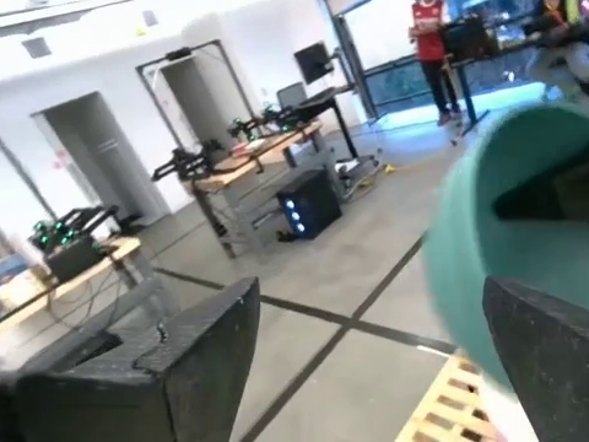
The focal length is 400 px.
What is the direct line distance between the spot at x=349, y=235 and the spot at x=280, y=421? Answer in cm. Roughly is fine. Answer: 179 cm
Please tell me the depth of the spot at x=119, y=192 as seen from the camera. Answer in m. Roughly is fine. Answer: 5.85 m
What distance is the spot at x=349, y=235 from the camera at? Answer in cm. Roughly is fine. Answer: 339 cm
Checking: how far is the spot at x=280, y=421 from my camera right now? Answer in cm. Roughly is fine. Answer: 190 cm
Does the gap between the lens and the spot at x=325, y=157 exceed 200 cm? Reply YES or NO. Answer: YES
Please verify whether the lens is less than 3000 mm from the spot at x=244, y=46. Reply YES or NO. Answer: NO
